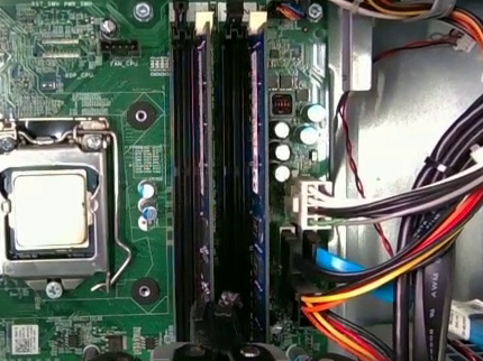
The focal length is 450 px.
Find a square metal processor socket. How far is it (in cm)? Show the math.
Location: (48, 210)
Edge pixels: (47, 172), (49, 249)
Apparent size = sqrt((49 - 47)**2 + (249 - 172)**2) = 77 px
Physical size ~ 3.2 cm
Distance = focal length * physical size / apparent size = 450 * 3.2 / 77 = 18.7 cm
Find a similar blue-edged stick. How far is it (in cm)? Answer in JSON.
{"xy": [256, 154], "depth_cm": 17.2}
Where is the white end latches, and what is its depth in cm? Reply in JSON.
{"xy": [256, 20], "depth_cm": 16.8}
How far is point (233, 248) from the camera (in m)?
0.19
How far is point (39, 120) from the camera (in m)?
0.18
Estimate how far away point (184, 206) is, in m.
0.19
